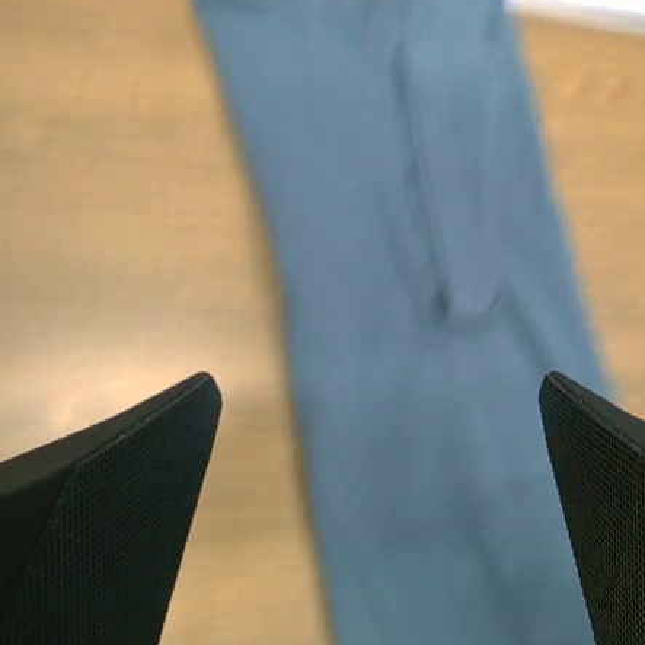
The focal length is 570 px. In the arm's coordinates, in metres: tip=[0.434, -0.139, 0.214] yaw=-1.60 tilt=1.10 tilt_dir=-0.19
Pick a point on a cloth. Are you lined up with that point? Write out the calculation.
Cloth: at (382, 101)
Where the gripper would land if lowered straight down: (290, 405)
Offset right in the picture ≈ 0.057 m
Offset up in the picture ≈ 0.209 m
Picture right, in the arm's axes = (cos(yaw), sin(yaw)) = (cos(-1.60), sin(-1.60)) = (-0.029, -1.000)
Picture up, in the arm's axes = (-sin(yaw), cos(yaw)) = (1.000, -0.029)
Move = offset right * picture right + offset up * picture up = 0.057 * (-0.029, -1.000) + 0.209 * (1.000, -0.029) = (0.207, -0.063) m
Goal = tip + move = (0.434, -0.139) + (0.207, -0.063) = (0.641, -0.202) m
Length of the move = sqrt(0.207^2 + (-0.063)^2) = 0.216 m
Lined up (within 0.02 m)? 0.216 >= 0.02, so no
